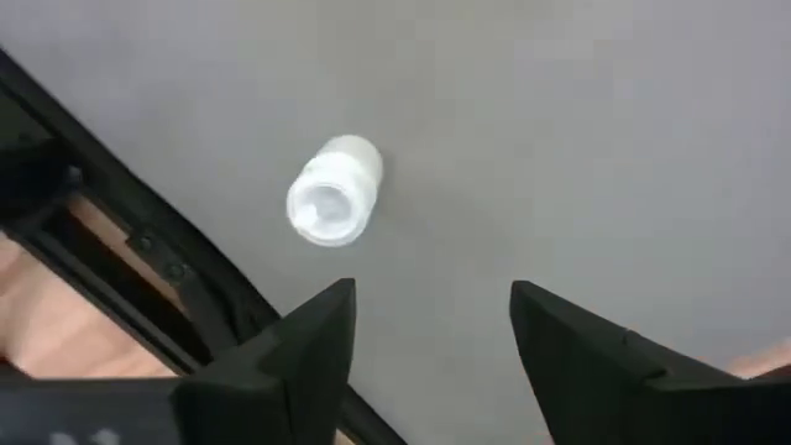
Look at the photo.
Input: I'm aiming for the white cap: left or right from here? Answer in a sentence.
Output: Pretty sure it's left.
Input: What is the projected distance from the fingertips to the white cap along the approach direction, in mm? Tell me briefly.
Output: Close to 43 mm.
Input: On the wrist camera, does the arm need to shift up or down to be pointed dead at the white cap? Tell me briefly.
Output: Should be up.
